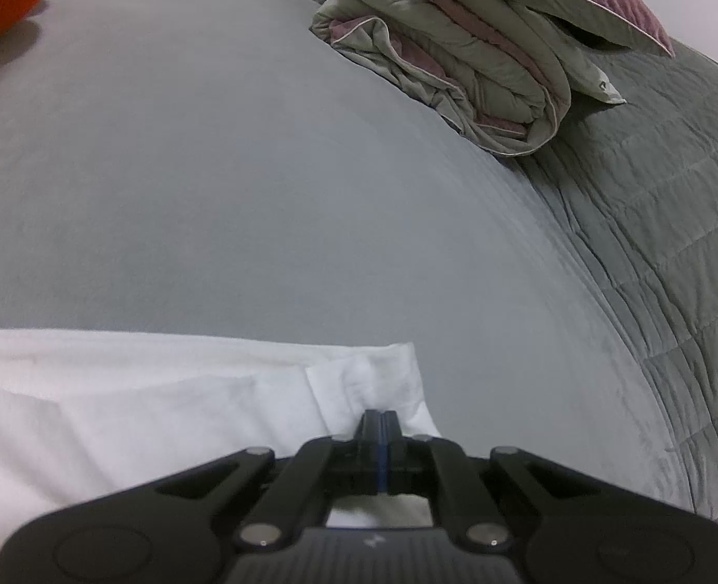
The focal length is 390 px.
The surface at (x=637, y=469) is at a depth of 29 centimeters.
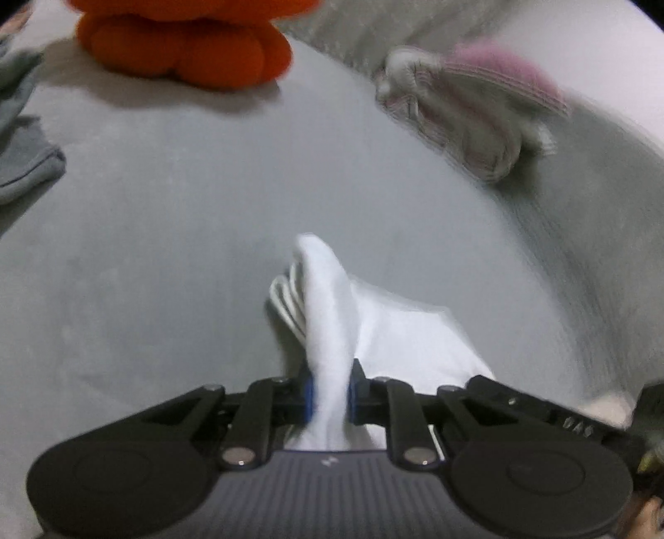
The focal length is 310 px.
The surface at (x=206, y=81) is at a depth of 28 centimeters.
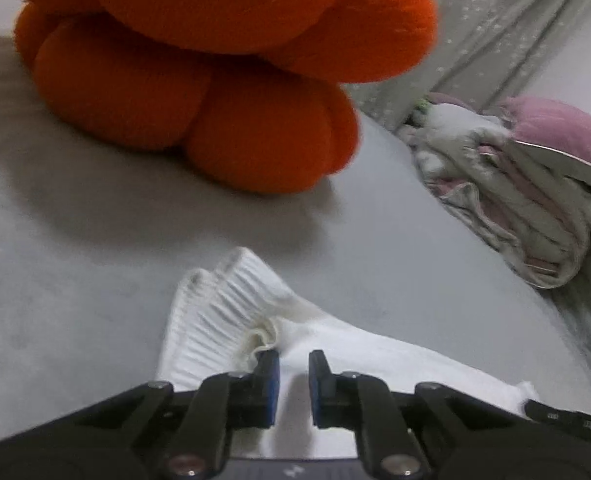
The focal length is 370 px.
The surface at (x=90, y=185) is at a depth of 18 centimeters.
